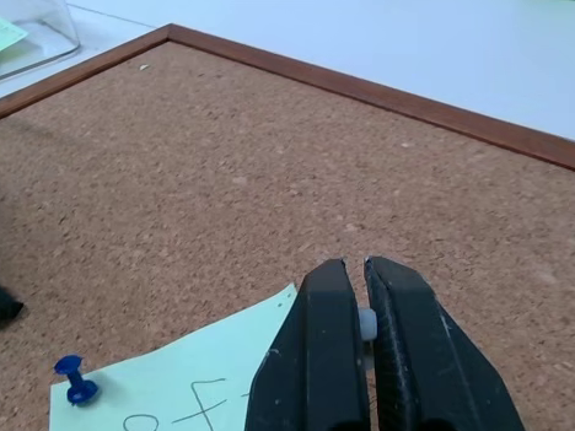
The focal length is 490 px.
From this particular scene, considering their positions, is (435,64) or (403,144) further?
(435,64)

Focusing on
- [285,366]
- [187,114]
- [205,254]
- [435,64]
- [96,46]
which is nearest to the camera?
[285,366]

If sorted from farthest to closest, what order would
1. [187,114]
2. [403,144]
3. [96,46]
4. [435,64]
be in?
[96,46] → [435,64] → [187,114] → [403,144]

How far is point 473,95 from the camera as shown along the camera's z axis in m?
0.26

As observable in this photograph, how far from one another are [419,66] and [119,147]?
0.17m

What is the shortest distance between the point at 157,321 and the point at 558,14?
33.6 centimetres

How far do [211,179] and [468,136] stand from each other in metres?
0.12

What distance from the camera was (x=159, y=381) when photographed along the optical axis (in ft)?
0.45

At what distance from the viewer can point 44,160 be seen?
22.8 centimetres

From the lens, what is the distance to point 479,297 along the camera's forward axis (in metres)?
0.15

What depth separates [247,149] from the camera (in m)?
0.22

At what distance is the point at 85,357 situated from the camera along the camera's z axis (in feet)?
0.48

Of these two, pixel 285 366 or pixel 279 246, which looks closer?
pixel 285 366

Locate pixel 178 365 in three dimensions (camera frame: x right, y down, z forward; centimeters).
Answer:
(-3.1, 4.4, 14.0)

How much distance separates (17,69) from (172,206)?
0.700ft

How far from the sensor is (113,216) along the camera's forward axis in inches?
7.62

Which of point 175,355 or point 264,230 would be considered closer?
point 175,355

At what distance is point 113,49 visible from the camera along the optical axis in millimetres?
311

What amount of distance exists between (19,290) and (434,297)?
148 mm

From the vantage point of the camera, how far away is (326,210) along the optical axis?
0.19 meters

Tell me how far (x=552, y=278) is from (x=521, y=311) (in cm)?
1.9

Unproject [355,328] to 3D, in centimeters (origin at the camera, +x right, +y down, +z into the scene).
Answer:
(1.0, 1.7, 7.1)

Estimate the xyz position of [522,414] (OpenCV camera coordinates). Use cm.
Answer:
(6.1, 5.2, 12.0)
